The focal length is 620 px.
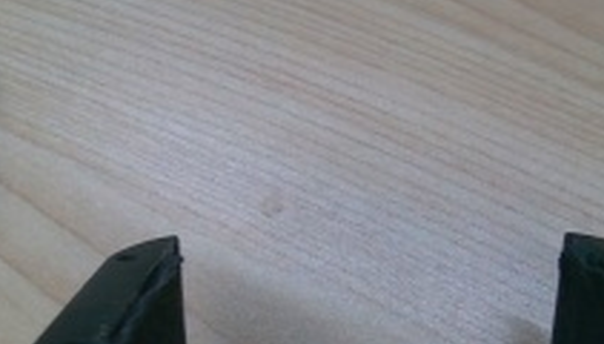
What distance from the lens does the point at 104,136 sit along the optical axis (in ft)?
0.467

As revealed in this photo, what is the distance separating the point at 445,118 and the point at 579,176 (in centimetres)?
3.1

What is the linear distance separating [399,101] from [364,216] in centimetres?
3.1

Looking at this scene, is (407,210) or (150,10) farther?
(150,10)

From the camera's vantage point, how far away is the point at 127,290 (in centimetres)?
7.6

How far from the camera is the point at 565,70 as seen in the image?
0.471 feet

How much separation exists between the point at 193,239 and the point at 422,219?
4.6 cm

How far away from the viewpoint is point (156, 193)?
133 millimetres

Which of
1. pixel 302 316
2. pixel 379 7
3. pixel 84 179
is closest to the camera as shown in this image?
pixel 302 316

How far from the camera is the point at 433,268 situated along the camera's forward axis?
0.119 meters

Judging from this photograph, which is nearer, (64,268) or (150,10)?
(64,268)

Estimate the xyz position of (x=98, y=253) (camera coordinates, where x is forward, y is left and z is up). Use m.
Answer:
(0.126, 0.041, -0.017)

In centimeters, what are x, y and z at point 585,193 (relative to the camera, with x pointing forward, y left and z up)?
(12.6, -5.8, -0.4)

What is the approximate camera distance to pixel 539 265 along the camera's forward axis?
0.388ft

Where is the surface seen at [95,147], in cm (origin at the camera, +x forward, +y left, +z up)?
(14.1, 4.6, 0.5)

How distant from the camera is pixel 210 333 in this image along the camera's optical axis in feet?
0.377

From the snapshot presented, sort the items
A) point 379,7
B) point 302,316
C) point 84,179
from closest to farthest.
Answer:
point 302,316
point 84,179
point 379,7

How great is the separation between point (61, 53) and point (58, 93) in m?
0.013

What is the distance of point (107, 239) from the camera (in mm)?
128

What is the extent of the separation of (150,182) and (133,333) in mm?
69

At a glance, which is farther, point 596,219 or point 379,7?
point 379,7

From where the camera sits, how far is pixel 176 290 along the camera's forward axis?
3.34 inches

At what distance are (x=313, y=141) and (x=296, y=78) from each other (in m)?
0.018
